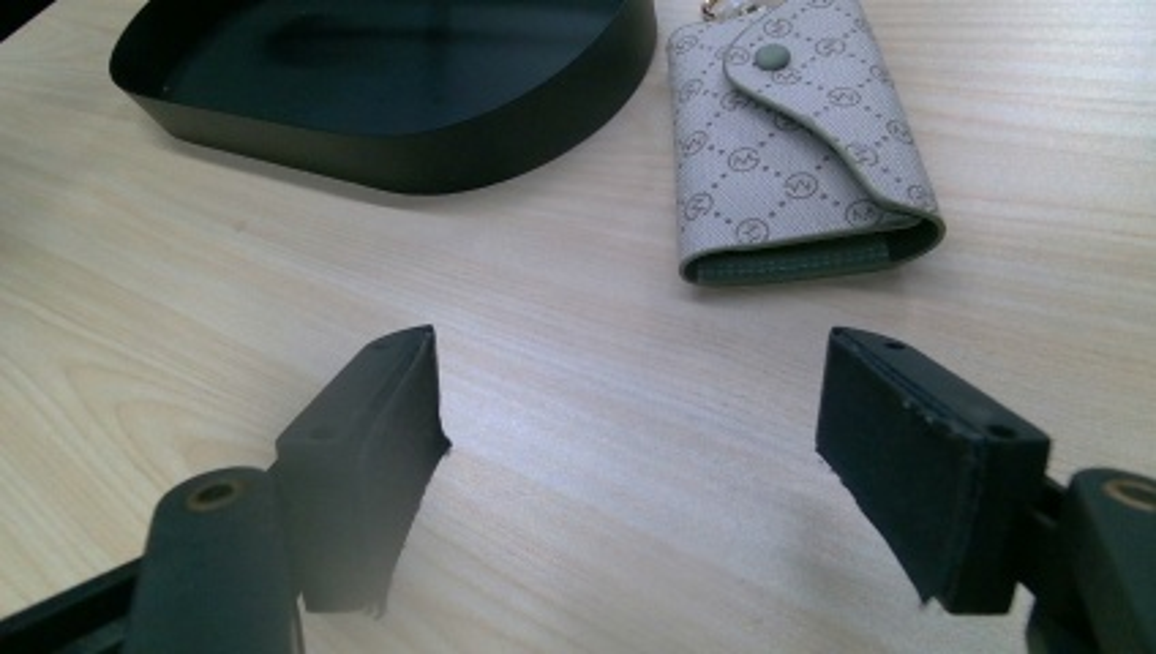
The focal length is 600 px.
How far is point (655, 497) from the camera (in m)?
0.142
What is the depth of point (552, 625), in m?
0.133
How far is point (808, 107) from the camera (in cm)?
15.9
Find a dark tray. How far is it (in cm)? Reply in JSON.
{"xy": [410, 96], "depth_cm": 25.9}
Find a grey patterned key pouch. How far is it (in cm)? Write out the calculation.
Location: (805, 186)
Endpoints: (676, 154), (906, 127)
Apparent size = sqrt((906 - 676)^2 + (154 - 127)^2) = 232 px
Real size: about 6.1 cm
Distance = focal length * real size / apparent size = 600 * 6.1 / 232 = 15.8 cm
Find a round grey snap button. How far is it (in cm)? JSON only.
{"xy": [772, 58], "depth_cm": 17.2}
